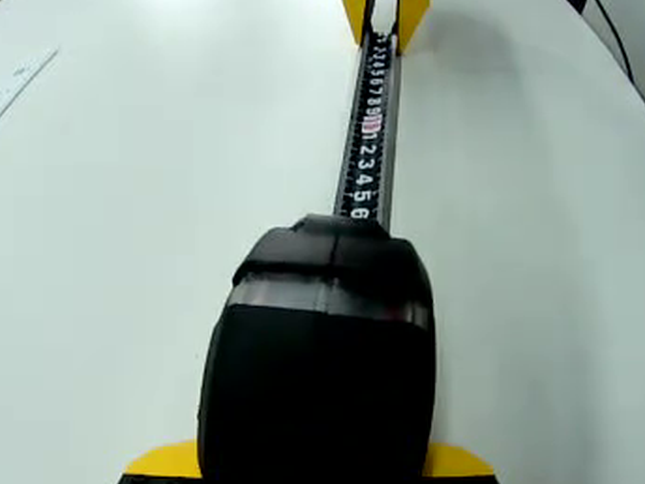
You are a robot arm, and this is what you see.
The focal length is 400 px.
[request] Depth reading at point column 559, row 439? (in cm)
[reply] 12.2 cm
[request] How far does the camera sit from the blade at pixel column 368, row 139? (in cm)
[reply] 20.5 cm
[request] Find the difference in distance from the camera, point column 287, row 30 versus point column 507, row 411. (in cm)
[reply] 15.4 cm
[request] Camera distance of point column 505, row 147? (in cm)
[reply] 20.8 cm
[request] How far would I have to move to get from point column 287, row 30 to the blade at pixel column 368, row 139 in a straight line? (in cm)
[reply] 15.0 cm
